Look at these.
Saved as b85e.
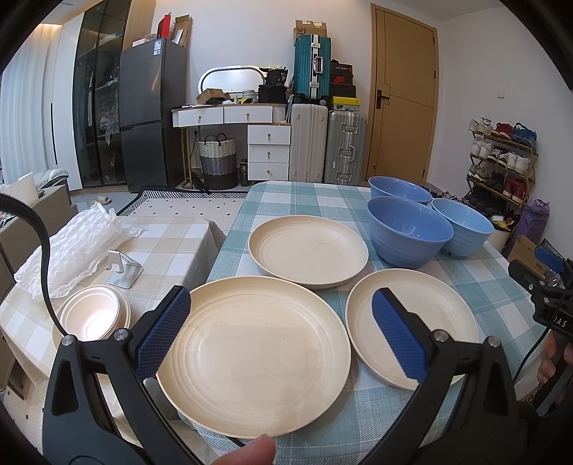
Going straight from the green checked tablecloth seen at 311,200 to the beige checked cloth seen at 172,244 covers 449 millimeters.
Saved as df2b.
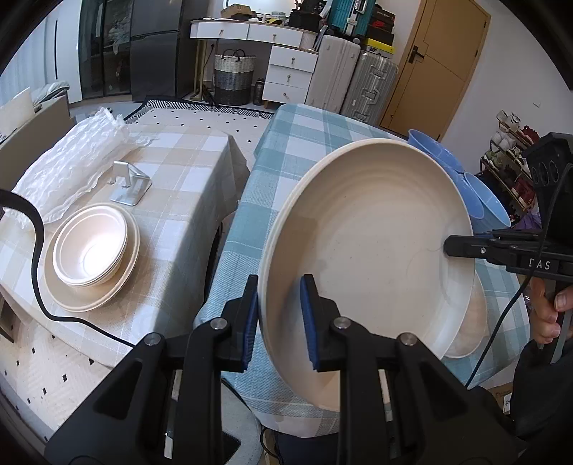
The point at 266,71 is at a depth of 1837 millimeters.
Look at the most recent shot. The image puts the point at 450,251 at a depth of 155 millimeters.
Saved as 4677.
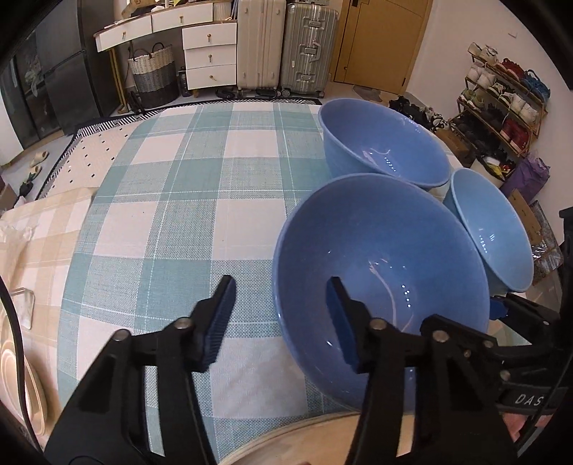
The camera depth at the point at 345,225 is 188 millimeters.
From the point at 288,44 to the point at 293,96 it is 482 millimeters.
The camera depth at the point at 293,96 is 1653 millimeters.
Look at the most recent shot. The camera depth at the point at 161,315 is 182 millimeters.
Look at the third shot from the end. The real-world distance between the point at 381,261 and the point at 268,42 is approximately 2484 millimeters.
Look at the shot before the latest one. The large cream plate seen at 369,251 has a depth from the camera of 149 millimeters.
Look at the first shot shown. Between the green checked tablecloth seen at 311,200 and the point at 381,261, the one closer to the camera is the point at 381,261.
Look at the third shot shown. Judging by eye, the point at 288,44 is 1265 millimeters from the camera.
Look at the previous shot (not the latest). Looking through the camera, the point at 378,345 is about 65 millimeters away.
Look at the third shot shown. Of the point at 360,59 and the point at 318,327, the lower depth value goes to the point at 318,327.
